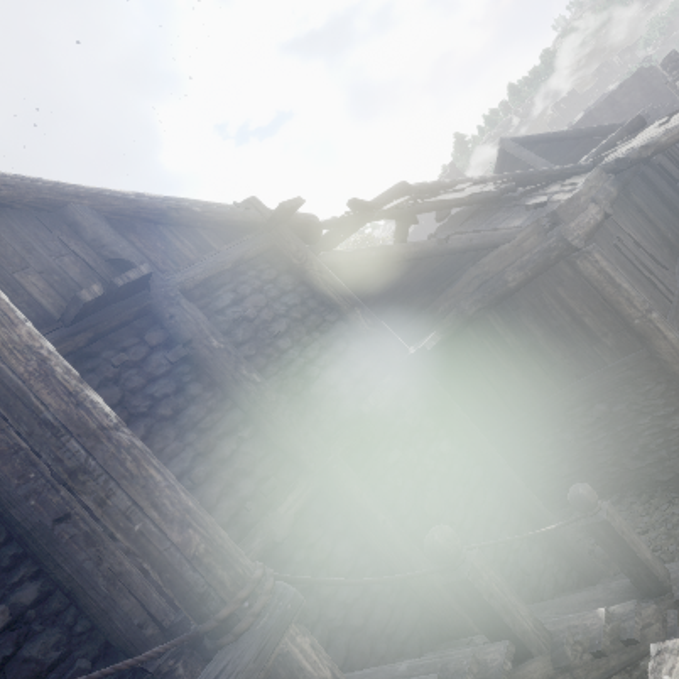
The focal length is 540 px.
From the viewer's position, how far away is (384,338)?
8.17 metres

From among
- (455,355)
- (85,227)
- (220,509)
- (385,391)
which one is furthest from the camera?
(455,355)

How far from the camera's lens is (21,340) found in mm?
3191

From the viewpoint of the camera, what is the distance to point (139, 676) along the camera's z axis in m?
4.68

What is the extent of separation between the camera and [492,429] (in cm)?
1156

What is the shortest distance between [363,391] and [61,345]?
150 inches

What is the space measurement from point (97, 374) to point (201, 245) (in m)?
2.43

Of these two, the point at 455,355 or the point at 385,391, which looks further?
the point at 455,355

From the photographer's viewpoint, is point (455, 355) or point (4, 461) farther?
point (455, 355)

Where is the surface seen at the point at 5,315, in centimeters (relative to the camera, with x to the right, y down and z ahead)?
(-191, -15, 321)

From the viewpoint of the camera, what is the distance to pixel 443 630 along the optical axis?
6391 millimetres

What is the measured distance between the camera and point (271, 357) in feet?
23.1

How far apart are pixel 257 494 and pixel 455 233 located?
21.9ft

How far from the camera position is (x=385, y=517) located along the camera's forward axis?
6.54 meters

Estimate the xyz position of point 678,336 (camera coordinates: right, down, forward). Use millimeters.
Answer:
(5622, -59, 8692)

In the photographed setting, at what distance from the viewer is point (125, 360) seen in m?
5.94

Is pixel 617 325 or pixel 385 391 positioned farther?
pixel 617 325

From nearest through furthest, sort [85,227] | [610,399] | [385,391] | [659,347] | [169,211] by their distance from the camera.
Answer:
[85,227]
[169,211]
[385,391]
[659,347]
[610,399]

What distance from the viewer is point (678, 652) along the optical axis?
1515 millimetres

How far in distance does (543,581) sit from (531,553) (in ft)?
1.28

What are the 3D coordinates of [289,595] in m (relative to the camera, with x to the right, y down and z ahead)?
(-0.28, 1.48, 3.29)

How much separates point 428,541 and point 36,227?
5.34 m

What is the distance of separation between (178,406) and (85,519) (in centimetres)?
146
